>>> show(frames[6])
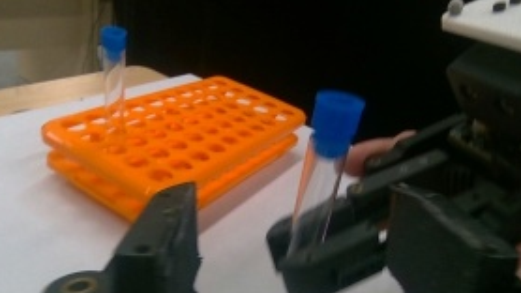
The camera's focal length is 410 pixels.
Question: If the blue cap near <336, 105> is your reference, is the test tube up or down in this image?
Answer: Up.

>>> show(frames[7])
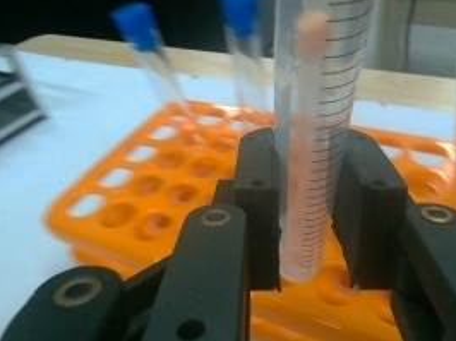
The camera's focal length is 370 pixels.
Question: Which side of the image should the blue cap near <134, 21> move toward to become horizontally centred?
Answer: Right.

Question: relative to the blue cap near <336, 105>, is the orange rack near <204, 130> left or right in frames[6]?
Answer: Left.

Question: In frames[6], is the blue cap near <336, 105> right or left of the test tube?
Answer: Right.

